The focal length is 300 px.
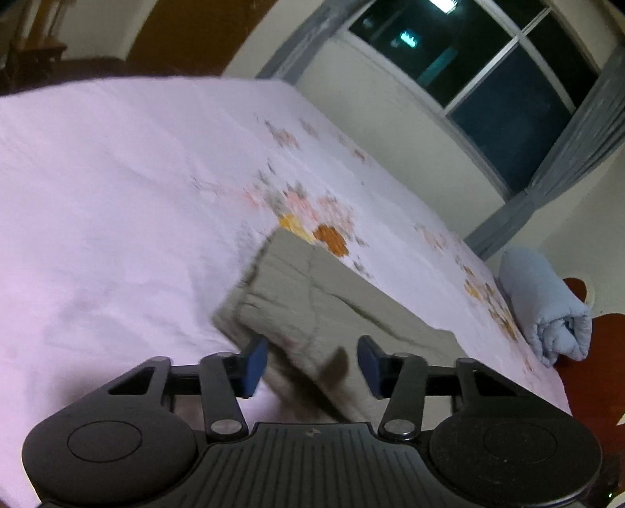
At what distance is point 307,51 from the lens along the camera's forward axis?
4.437 ft

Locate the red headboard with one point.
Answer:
[597, 353]

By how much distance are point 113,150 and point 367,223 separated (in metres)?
0.45

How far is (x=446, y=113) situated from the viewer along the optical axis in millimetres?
1585

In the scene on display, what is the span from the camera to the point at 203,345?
0.18m

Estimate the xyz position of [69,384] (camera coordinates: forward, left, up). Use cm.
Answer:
(10.1, 12.4, -6.3)

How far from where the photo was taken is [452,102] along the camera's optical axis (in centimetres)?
154.9

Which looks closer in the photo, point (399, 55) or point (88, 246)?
point (88, 246)

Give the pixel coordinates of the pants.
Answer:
[313,290]

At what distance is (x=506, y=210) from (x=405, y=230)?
4.959 ft

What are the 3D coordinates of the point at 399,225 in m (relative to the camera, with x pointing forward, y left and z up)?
(0.703, -0.212, 0.071)

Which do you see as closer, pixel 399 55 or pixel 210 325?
pixel 210 325

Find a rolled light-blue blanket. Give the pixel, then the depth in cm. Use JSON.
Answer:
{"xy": [546, 306], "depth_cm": 93.7}

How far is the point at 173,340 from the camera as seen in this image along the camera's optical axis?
0.540 feet

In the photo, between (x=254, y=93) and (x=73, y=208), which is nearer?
(x=73, y=208)

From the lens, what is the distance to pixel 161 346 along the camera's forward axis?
0.16 meters

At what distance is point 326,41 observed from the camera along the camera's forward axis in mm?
1417

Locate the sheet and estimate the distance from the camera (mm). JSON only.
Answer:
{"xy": [115, 203], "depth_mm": 201}

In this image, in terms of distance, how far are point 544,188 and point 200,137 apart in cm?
210.0

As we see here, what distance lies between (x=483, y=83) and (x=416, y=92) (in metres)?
0.49

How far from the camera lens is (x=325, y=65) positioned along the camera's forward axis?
4.884 feet
